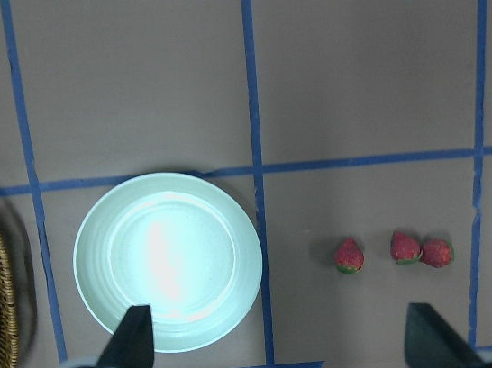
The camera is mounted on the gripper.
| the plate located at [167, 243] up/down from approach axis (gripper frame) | down: 0.054 metres |
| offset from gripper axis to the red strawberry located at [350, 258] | right: 0.089 metres, down: 0.066 metres |
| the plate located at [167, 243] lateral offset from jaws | left: 0.106 metres |
